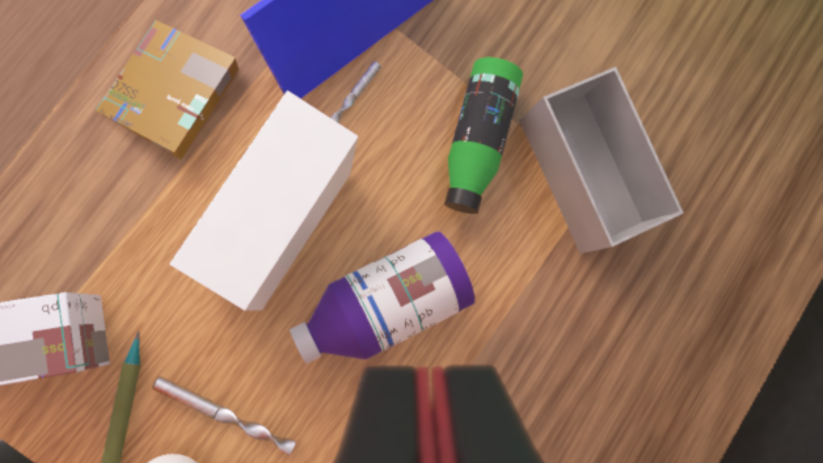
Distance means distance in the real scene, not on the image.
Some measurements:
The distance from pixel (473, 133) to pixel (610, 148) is 14.2cm.
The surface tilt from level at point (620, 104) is 90 degrees.
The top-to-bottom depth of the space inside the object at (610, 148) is 6.0cm.
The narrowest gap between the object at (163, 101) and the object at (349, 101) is 8.7cm.
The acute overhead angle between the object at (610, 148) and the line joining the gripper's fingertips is 66 degrees.
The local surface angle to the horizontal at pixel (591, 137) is 0 degrees.
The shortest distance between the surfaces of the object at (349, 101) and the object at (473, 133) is 7.7cm.
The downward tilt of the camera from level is 79 degrees.
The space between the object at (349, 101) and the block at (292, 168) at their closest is 1.5cm.
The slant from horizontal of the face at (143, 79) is 17 degrees.
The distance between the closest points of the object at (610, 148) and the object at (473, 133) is 1.2cm.
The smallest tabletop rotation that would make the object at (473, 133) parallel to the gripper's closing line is 74 degrees.
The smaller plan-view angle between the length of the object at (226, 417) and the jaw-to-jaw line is 27 degrees.
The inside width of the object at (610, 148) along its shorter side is 6.4cm.
